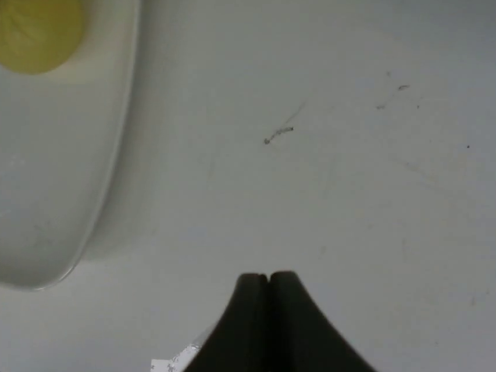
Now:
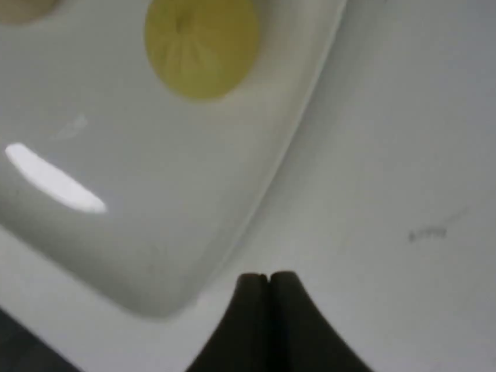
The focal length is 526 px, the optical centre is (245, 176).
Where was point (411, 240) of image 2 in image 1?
[266, 148]
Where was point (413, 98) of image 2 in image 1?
[229, 21]
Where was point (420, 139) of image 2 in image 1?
[245, 54]
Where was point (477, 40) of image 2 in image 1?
out of view
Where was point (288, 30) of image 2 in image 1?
out of view
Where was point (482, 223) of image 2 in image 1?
[318, 111]
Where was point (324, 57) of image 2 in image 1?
[141, 5]
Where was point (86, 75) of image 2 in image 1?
out of view
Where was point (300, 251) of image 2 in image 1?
[176, 192]
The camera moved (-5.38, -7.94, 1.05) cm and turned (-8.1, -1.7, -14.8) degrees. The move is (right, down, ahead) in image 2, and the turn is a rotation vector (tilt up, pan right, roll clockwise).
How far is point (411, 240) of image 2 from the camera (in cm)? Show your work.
In image 1: (266, 148)
Lens distortion: small
Without the rotation = (266, 148) rotated by (8.1, 1.7, 14.8) degrees = (298, 82)
Shift in y = 82 − 240 = -158 px
Pixels from centre = 82 − 176 = -94 px
Depth = (focal length × move down − pixels from centre × move ahead) / shift = (526 × (-7.94) − (-94) × 1.05) / (-158) = (-4176.44 − (-98.7)) / (-158) = -4077.74 / (-158) = 25.8 cm
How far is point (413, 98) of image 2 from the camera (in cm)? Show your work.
In image 1: (229, 21)
Lens distortion: small
Without the rotation = (229, 21) rotated by (8.1, 1.7, 14.8) degrees = (296, -60)
Shift in y = -60 − 98 = -158 px
Pixels from centre = -60 − 176 = -236 px
Depth = (focal length × move down − pixels from centre × move ahead) / shift = (526 × (-7.94) − (-236) × 1.05) / (-158) = (-4176.44 − (-247.8)) / (-158) = -3928.64 / (-158) = 24.9 cm
